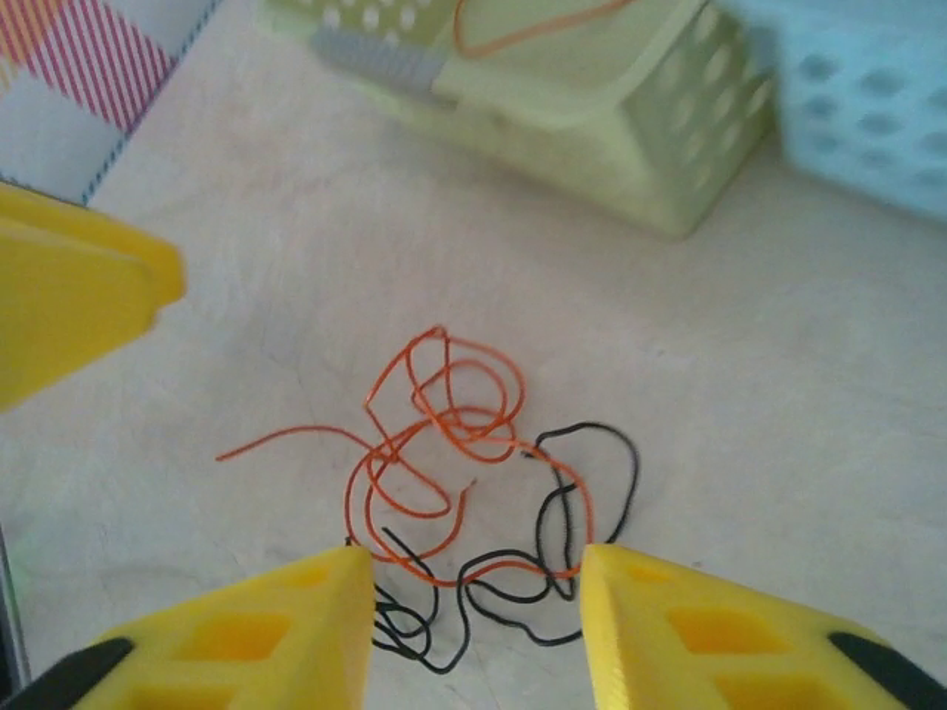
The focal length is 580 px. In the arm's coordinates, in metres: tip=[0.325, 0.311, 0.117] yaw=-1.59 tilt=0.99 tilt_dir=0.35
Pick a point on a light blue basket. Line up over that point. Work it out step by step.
Light blue basket: at (860, 67)
Going straight down, the gripper lands at: (639, 598)
Gap right in the image: about 0.080 m
Gap up in the image: about 0.104 m
Image right, in the arm's axes = (cos(yaw), sin(yaw)) = (cos(-1.59), sin(-1.59)) = (-0.019, -1.000)
Image up, in the arm's axes = (-sin(yaw), cos(yaw)) = (1.000, -0.019)
Move = gap right * image right + gap up * image up = 0.080 * (-0.019, -1.000) + 0.104 * (1.000, -0.019) = (0.102, -0.082) m
Goal = tip + move = (0.325, 0.311) + (0.102, -0.082) = (0.427, 0.229) m
Length of the move = sqrt(0.102^2 + (-0.082)^2) = 0.131 m
Already lined up (within 0.02 m)? 0.131 >= 0.02, so no
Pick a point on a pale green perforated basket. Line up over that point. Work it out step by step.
Pale green perforated basket: at (637, 110)
Going straight down, the gripper lands at: (639, 598)
Gap right in the image: about 0.034 m
Gap up in the image: about 0.106 m
Image right, in the arm's axes = (cos(yaw), sin(yaw)) = (cos(-1.59), sin(-1.59)) = (-0.019, -1.000)
Image up, in the arm's axes = (-sin(yaw), cos(yaw)) = (1.000, -0.019)
Move = gap right * image right + gap up * image up = 0.034 * (-0.019, -1.000) + 0.106 * (1.000, -0.019) = (0.105, -0.036) m
Goal = tip + move = (0.325, 0.311) + (0.105, -0.036) = (0.430, 0.275) m
Length of the move = sqrt(0.105^2 + (-0.036)^2) = 0.111 m
Already lined up (within 0.02 m)? 0.111 >= 0.02, so no
